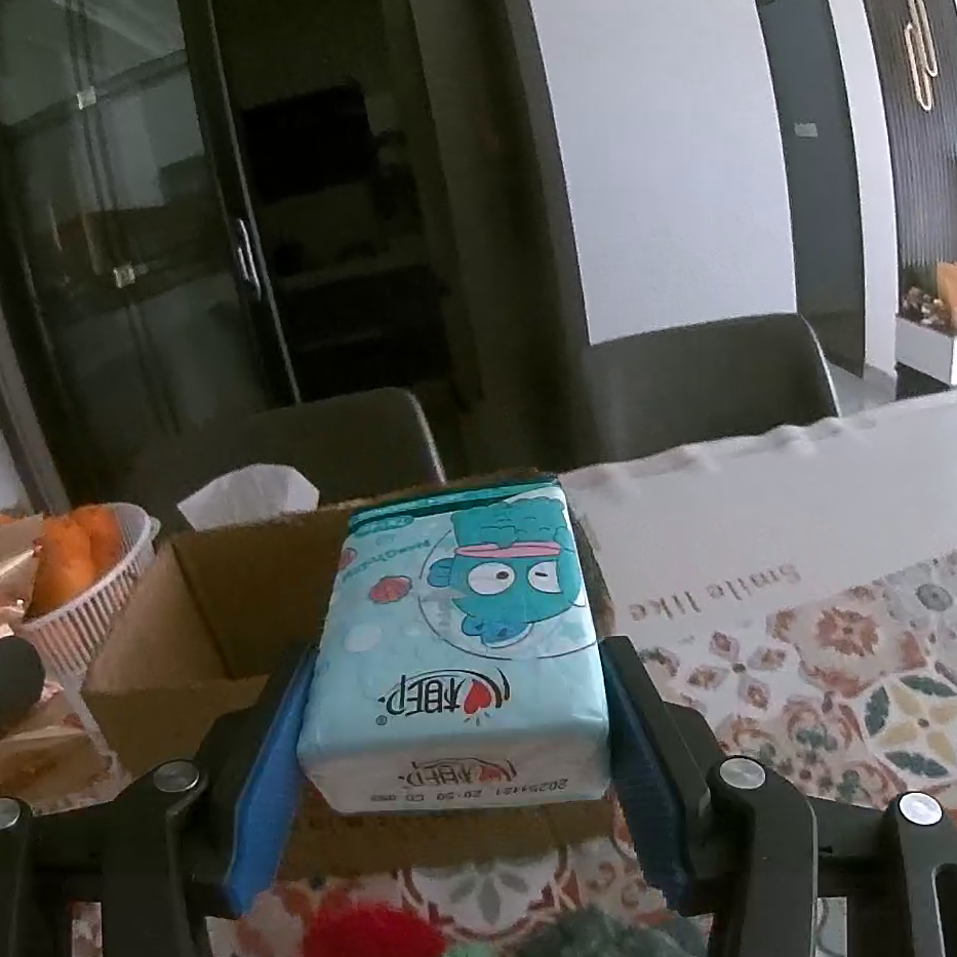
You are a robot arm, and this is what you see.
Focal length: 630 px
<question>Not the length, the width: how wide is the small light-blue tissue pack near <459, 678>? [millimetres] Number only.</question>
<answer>49</answer>
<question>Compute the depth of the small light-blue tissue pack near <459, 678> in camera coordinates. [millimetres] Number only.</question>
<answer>100</answer>
